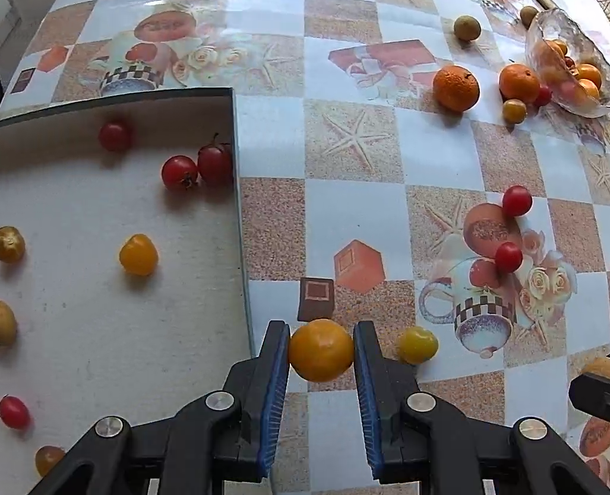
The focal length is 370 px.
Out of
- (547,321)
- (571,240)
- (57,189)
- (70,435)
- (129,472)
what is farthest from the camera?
(571,240)

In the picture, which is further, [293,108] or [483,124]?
[483,124]

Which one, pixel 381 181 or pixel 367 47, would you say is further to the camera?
pixel 367 47

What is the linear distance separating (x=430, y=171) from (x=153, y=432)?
229 mm

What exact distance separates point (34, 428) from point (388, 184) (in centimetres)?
27.7

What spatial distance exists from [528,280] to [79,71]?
379 millimetres

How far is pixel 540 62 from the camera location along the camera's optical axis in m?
0.26

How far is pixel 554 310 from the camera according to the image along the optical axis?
0.23 metres

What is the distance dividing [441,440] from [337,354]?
52 millimetres

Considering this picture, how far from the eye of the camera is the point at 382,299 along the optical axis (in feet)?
0.70

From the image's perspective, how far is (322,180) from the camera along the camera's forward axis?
0.23m

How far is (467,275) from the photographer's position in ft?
0.73

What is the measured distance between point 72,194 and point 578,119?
452mm

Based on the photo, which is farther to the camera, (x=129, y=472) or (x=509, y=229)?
(x=509, y=229)

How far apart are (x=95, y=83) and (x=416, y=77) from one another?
253 millimetres

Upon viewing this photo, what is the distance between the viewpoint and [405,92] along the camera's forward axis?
25.6cm

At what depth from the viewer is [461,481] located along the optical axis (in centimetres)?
5.0

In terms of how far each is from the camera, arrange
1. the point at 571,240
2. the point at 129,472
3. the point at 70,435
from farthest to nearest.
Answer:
the point at 571,240
the point at 70,435
the point at 129,472

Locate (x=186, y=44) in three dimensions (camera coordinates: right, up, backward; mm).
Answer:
(-94, 157, -243)

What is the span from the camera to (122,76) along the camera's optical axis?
0.23 m

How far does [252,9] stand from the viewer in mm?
260

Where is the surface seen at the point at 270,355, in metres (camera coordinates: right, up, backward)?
(-0.010, -0.030, -0.097)

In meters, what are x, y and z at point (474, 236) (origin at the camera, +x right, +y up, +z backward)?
(0.116, 0.007, -0.232)
